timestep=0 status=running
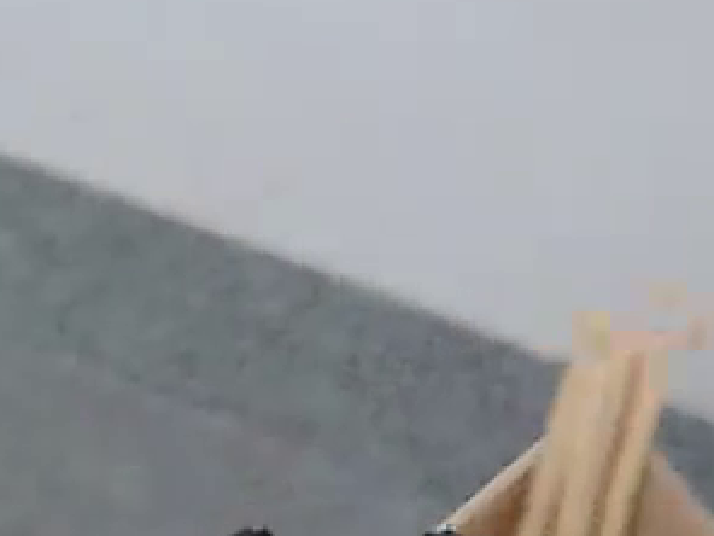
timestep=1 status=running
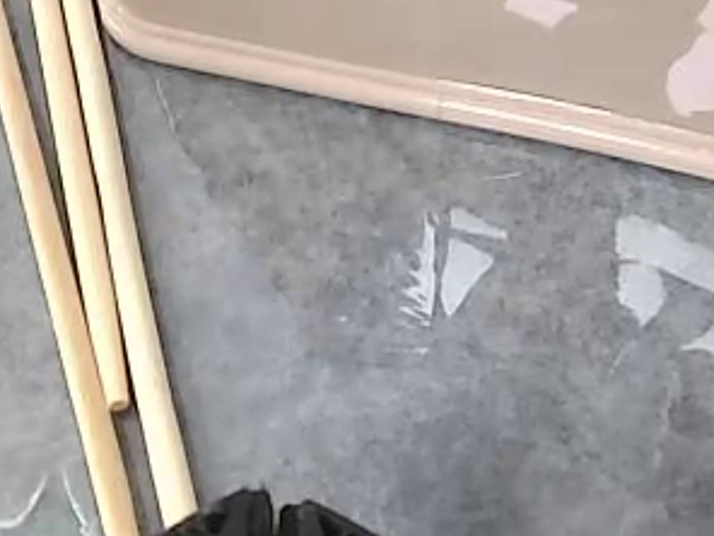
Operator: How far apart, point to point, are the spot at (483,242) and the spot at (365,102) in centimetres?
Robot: around 3.6 centimetres
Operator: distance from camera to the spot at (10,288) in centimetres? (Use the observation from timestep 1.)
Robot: around 20.2 centimetres
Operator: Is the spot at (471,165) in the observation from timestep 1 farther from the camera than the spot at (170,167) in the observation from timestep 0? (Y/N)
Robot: N
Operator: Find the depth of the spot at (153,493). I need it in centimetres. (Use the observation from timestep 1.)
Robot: around 17.9 centimetres
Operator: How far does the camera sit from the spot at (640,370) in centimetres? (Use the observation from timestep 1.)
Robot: around 17.6 centimetres
